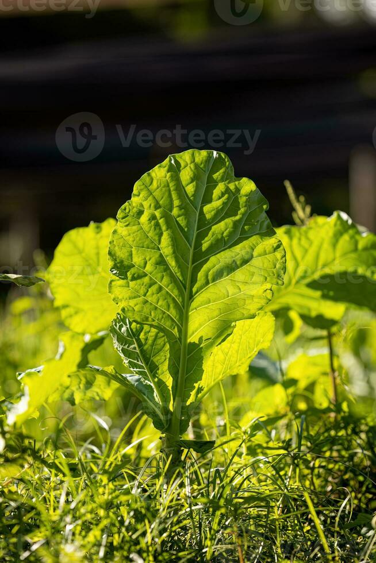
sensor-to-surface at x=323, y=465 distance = 0.915m.
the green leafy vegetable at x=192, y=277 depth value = 0.844m.
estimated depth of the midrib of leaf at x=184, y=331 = 0.848m.
